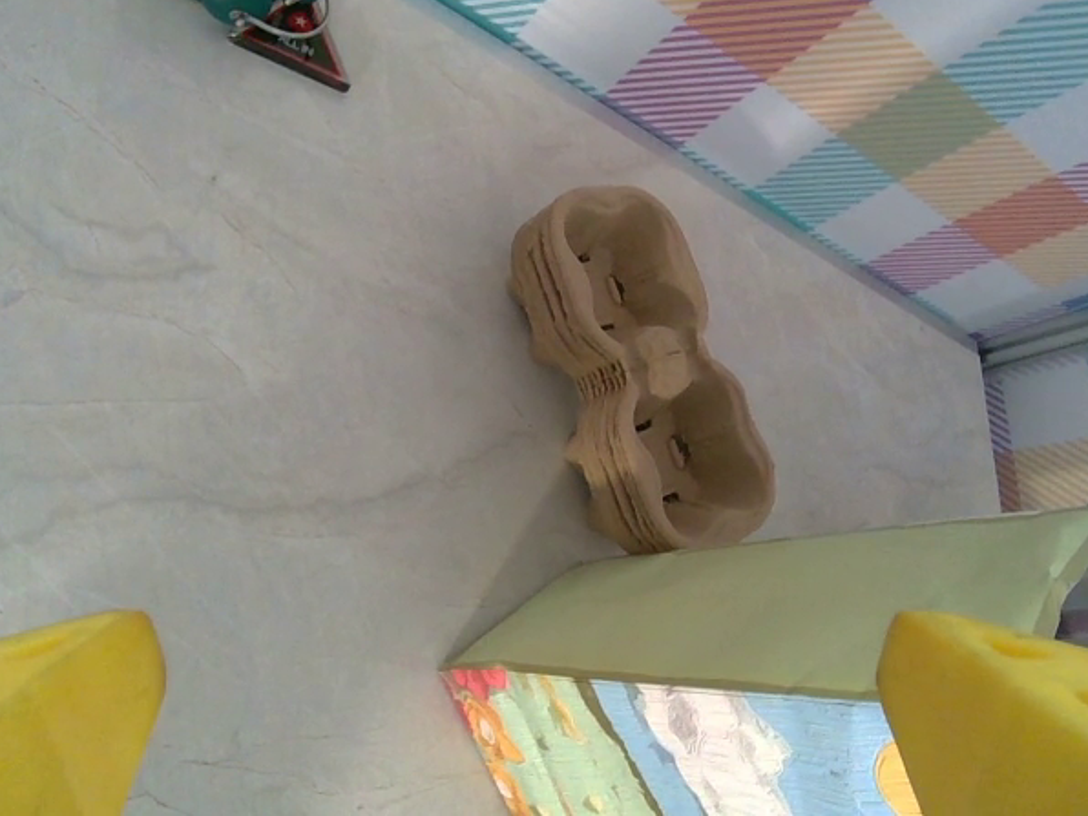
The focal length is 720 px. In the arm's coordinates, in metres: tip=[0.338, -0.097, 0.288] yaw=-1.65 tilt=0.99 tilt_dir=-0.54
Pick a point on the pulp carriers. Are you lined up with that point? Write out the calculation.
Pulp carriers: pixel (638, 369)
Spot straight below the gripper: (158, 666)
Error right in the picture: about 0.202 m
Error up in the picture: about 0.151 m
Picture right, in the arm's axes = (cos(yaw), sin(yaw)) = (cos(-1.65), sin(-1.65)) = (-0.079, -0.997)
Picture up, in the arm's axes = (-sin(yaw), cos(yaw)) = (0.997, -0.079)
Move = error right * picture right + error up * picture up = 0.202 * (-0.079, -0.997) + 0.151 * (0.997, -0.079) = (0.135, -0.213) m
New position = tip + move = (0.338, -0.097) + (0.135, -0.213) = (0.473, -0.310) m
Distance to move = sqrt(0.135^2 + (-0.213)^2) = 0.252 m
Lined up (within 0.02 m)? 0.252 >= 0.02, so no
